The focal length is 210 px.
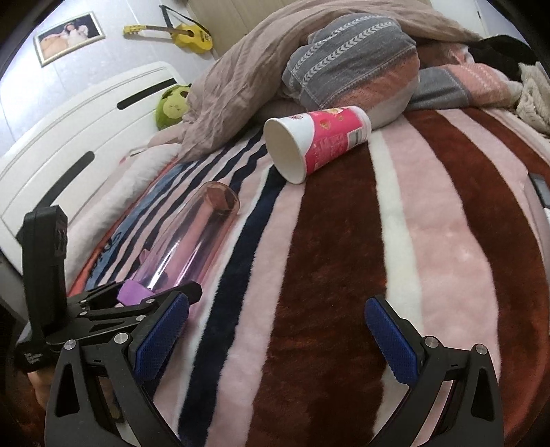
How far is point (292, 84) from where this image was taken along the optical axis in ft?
1.066

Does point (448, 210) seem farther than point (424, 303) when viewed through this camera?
Yes

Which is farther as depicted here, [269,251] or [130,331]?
[269,251]

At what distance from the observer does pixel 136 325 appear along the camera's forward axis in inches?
3.79

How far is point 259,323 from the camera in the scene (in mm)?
143

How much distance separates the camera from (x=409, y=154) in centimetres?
19.4

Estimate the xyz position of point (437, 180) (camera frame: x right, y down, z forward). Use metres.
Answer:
(0.157, -0.053, 0.153)

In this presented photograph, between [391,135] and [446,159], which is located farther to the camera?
[391,135]

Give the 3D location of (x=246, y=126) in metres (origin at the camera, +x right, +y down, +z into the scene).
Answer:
(-0.079, -0.315, 0.554)

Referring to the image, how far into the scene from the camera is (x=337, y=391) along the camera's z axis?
0.090 m

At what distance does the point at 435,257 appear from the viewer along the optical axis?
113 mm

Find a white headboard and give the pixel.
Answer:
(86,130)

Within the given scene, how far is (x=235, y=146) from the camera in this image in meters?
0.489

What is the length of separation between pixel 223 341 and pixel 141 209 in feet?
1.433

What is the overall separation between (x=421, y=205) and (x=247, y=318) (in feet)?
0.554

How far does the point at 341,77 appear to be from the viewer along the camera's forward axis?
0.778ft

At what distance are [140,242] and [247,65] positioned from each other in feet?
1.452

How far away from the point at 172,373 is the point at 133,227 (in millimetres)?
357
